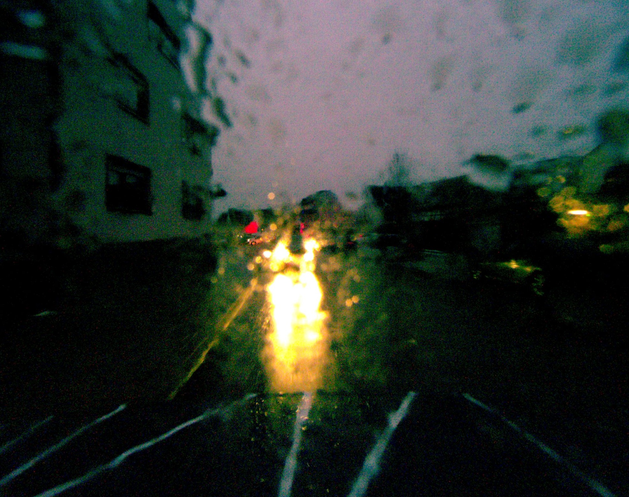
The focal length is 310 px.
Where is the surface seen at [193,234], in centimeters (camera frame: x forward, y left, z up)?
(1249, 492, 58)

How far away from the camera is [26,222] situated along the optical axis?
638 centimetres

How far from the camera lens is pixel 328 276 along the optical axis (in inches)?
495

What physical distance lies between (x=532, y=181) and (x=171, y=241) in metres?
39.6

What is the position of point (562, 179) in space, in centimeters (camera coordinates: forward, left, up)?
(3842, -3053, 845)

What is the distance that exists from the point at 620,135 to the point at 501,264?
876 inches

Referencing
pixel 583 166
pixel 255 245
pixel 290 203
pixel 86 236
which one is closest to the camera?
pixel 86 236

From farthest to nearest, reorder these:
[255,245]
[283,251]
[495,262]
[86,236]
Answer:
[255,245] > [283,251] > [495,262] > [86,236]

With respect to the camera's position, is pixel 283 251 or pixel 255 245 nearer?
pixel 283 251

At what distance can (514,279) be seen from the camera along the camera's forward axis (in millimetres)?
8448

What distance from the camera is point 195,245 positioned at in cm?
1245

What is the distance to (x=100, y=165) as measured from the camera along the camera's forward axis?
7.29 m

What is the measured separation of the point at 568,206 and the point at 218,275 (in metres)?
14.0

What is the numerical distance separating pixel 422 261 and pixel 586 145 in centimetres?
1704

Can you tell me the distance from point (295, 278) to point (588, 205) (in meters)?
12.3

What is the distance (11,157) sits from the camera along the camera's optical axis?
6.32 m

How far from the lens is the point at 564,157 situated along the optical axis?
39.6m

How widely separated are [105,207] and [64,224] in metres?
1.23

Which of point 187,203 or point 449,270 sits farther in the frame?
point 449,270

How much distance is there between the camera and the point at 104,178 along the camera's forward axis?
24.4ft

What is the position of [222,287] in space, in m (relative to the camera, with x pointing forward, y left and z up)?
(9.89, 2.96, -1.25)

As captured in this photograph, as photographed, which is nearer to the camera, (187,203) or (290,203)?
(187,203)

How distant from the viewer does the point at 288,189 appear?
4513 cm
